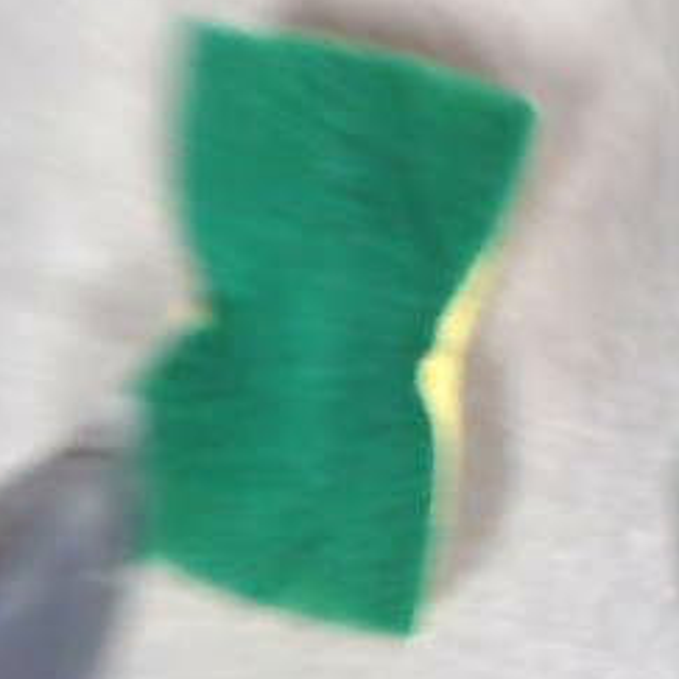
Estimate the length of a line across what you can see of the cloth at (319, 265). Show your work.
Actual span ≈ 9.7 cm
Opposite edges: (243, 599), (369, 46)
Span in pixels = sqrt((369 - 243)^2 + (599 - 46)^2) = 567 px
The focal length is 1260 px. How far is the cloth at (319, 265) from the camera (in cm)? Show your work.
Distance from the camera = focal length * actual span / span in pixels = 1260 * 9.7 / 567 = 21.6 cm
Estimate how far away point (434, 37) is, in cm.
26.0
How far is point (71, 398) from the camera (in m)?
0.262
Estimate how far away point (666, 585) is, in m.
0.242
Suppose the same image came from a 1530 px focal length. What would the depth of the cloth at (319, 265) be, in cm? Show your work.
Distance from the camera = focal length * actual span / span in pixels = 1530 * 9.7 / 567 = 26.2 cm
